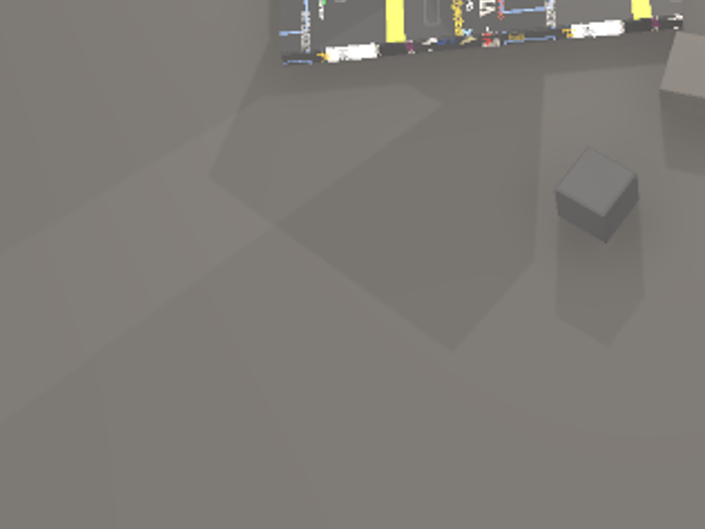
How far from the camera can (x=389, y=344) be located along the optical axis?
4.324 ft

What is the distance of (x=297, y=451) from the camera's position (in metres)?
1.296

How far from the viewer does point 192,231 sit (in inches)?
53.83

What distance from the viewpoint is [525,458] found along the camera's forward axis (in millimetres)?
1276

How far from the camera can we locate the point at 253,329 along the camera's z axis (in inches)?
52.51

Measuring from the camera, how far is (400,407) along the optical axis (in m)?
1.300

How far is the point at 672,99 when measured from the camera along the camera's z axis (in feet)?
4.424
